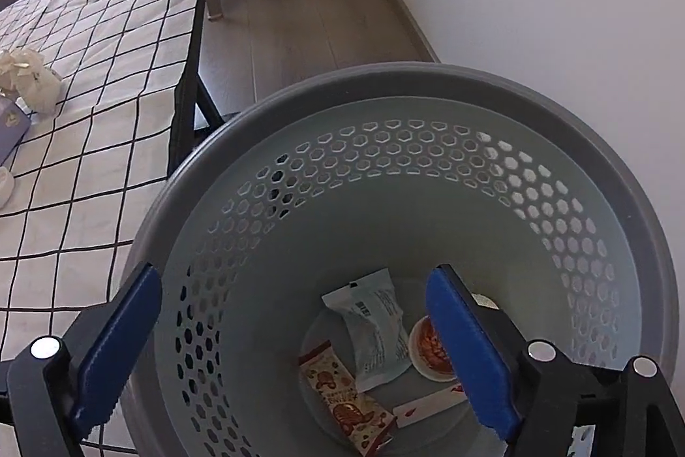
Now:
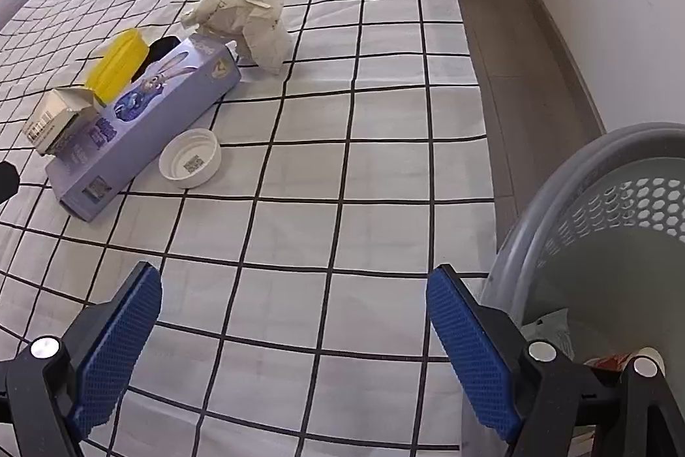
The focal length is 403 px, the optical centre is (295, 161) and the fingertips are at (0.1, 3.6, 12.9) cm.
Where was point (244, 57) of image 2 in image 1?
[28, 107]
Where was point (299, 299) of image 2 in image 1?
[43, 276]
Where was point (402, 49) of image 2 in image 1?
[135, 70]
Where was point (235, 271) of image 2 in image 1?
[15, 263]
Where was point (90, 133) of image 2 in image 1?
out of view
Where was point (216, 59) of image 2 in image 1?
[6, 113]
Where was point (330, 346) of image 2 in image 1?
[57, 305]
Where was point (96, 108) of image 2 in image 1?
out of view
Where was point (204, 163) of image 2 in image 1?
[1, 192]
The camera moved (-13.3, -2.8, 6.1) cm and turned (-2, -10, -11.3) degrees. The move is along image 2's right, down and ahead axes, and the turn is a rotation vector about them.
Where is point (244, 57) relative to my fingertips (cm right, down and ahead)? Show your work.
In image 1: (28, 107)
Lens distortion: too large to triangulate
Estimated depth: about 27.8 cm
Right of the camera: about -3.6 cm
Down from the camera: about -7.4 cm
From the fingertips = (right, down, depth) - fingertips = (-3.6, -7.4, 27.8) - (0.1, 3.6, 12.9) = (-3.7, -11.0, 14.9) cm
Between the fingers? no
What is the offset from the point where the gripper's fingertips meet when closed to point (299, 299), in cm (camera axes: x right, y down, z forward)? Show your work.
In image 1: (43, 276)
Lens distortion: too large to triangulate
Estimated depth: about 17.9 cm
Right of the camera: about 0.2 cm
Down from the camera: about 6.4 cm
From the fingertips = (right, down, depth) - fingertips = (0.2, 6.4, 17.9) - (0.1, 3.6, 12.9) = (0.1, 2.8, 5.0) cm
Between the fingers? no
